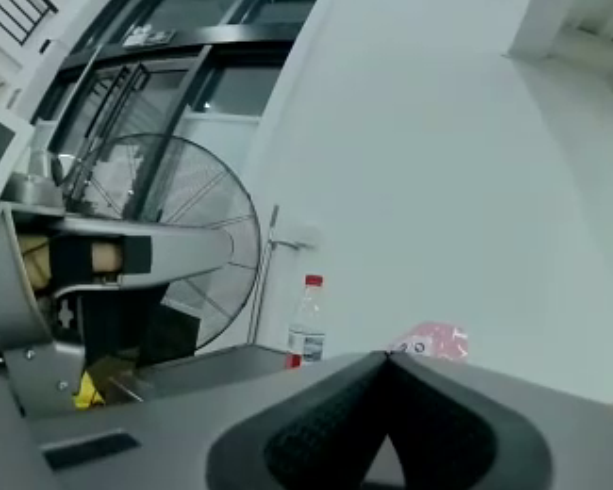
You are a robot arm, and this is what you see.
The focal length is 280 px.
Depth reading at the spot at (472, 276)? Round it.
Roughly 94cm.

Compute the depth of the spot at (423, 247) in camera coordinates. Round it.
Roughly 102cm.

From the camera's point of view, is the spot at (530, 53) or the spot at (182, 14) farther away?
The spot at (182, 14).

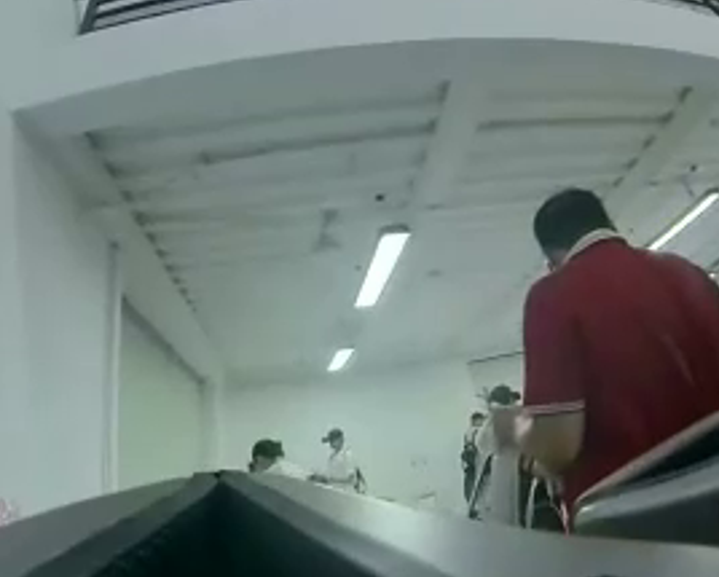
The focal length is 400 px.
Depth reading at the spot at (124, 457)? Round it.
Roughly 231cm.

Compute the depth of the spot at (97, 331) in camera coordinates. Round it.
Roughly 179cm.

From the camera's point of view, is the spot at (197, 301) or the spot at (73, 213) farther away?
The spot at (197, 301).

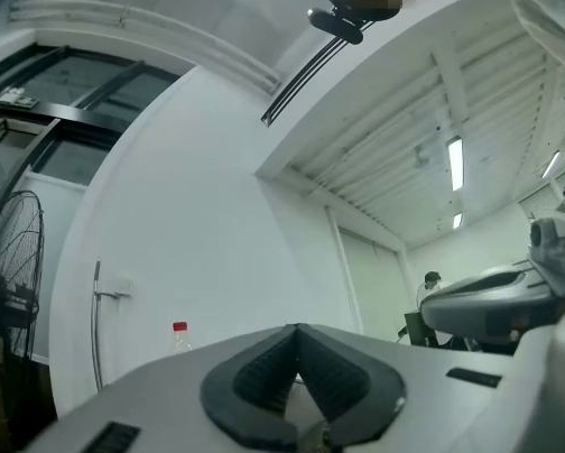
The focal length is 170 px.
Depth reading at the spot at (367, 169)? Round it.
Roughly 206cm.

Compute the depth of the spot at (257, 242) in camera coordinates. Round it.
Roughly 129cm.

From the camera's point of view, is the spot at (385, 206) or the spot at (383, 191) farther away?
The spot at (385, 206).

